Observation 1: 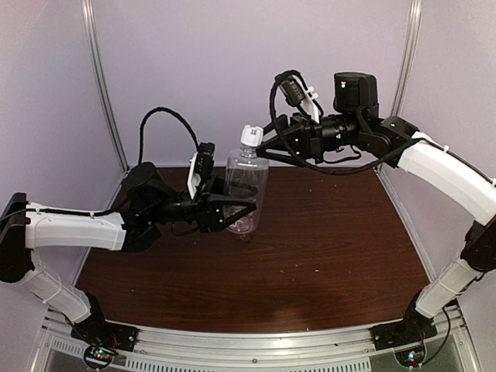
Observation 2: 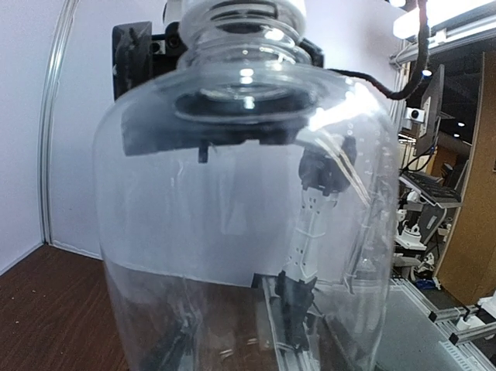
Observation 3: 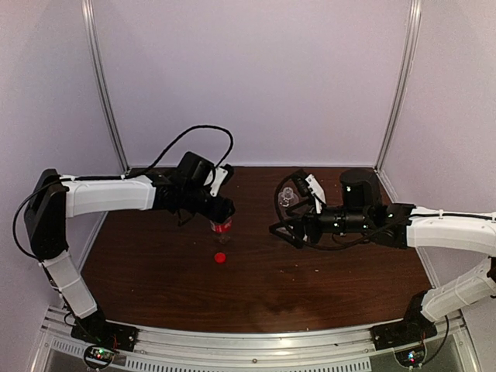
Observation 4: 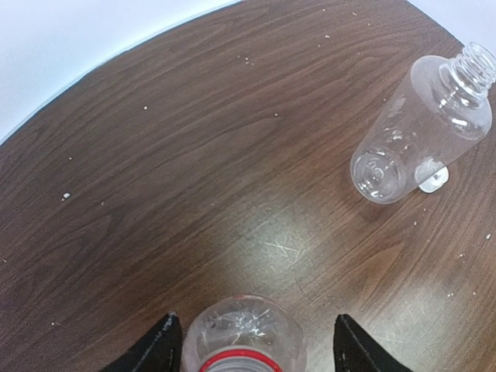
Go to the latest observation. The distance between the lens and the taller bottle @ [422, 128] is 13.8cm.
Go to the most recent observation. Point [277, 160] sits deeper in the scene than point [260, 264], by 3.5cm.
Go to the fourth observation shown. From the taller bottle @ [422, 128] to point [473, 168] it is 22.5cm.
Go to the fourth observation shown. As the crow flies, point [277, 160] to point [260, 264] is 10.3cm.
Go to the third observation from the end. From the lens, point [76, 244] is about 70.1cm away.
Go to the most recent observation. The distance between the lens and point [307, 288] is 21.6cm.
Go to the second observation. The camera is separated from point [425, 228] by 120.6cm.
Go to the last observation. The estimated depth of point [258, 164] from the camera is 25.7cm.
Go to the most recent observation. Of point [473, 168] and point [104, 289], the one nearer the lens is point [104, 289].
